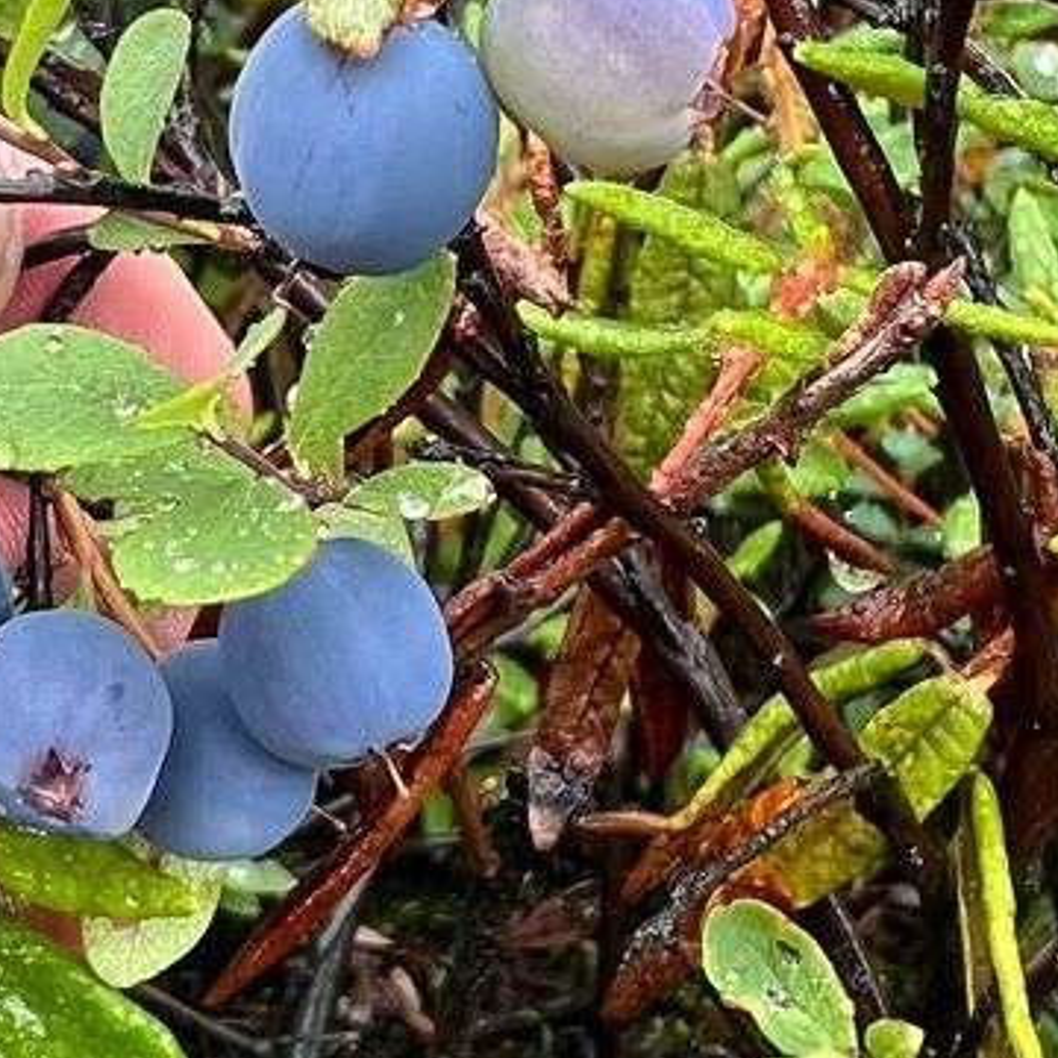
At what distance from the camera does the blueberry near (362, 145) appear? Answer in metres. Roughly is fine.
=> 0.16m
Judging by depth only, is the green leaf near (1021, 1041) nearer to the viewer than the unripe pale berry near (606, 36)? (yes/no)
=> no
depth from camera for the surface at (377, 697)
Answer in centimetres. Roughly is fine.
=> 19cm
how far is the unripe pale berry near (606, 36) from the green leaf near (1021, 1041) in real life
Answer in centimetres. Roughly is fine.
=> 7cm
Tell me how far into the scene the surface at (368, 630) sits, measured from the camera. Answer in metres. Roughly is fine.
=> 0.19m
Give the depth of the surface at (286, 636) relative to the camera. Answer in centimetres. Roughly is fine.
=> 19cm
